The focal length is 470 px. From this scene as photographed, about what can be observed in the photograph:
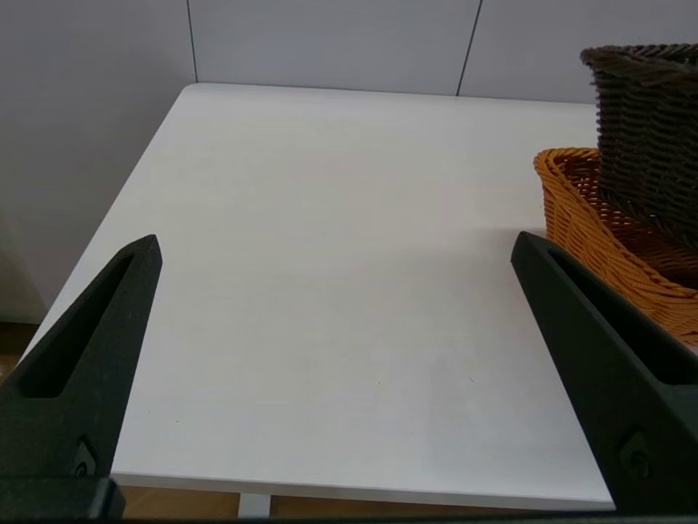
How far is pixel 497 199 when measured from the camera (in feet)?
1.712

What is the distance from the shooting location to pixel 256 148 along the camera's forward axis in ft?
1.824

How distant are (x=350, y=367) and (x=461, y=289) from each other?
13.1 cm

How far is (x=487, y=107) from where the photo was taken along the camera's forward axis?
70.5 cm

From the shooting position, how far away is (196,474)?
0.267 m

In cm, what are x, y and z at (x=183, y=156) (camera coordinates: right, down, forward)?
(-19.1, -12.1, 52.7)

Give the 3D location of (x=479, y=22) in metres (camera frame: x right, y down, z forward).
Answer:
(0.176, -0.326, 0.655)

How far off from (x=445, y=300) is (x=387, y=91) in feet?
1.397

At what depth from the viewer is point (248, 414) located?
0.982 ft

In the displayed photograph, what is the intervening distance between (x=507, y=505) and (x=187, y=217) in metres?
0.352

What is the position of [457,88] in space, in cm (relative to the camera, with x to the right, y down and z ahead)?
(16.0, -25.8, 71.5)

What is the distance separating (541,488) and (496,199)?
313mm

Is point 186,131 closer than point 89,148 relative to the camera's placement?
Yes

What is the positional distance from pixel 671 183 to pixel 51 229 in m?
0.968

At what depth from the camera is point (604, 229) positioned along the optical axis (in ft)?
1.109

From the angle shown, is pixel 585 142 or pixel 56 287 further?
pixel 56 287

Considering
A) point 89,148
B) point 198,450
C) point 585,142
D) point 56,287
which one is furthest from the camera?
point 56,287

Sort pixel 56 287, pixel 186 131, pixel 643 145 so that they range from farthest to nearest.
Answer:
pixel 56 287 > pixel 186 131 > pixel 643 145

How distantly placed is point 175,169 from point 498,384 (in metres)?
0.391

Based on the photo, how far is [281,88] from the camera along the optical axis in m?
0.690

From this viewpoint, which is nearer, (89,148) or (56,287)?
(89,148)

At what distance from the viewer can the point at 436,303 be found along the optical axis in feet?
1.294

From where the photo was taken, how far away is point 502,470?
0.962 ft
